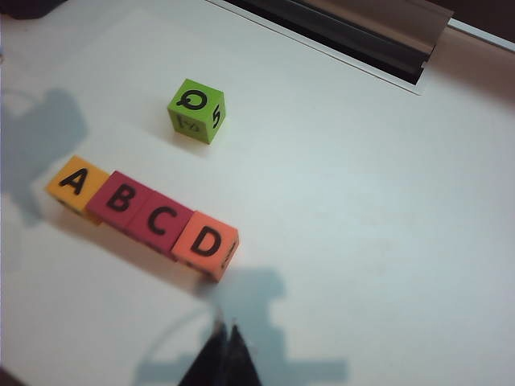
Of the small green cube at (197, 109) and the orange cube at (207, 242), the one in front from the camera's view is the orange cube.
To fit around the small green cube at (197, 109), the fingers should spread 0.072 m.
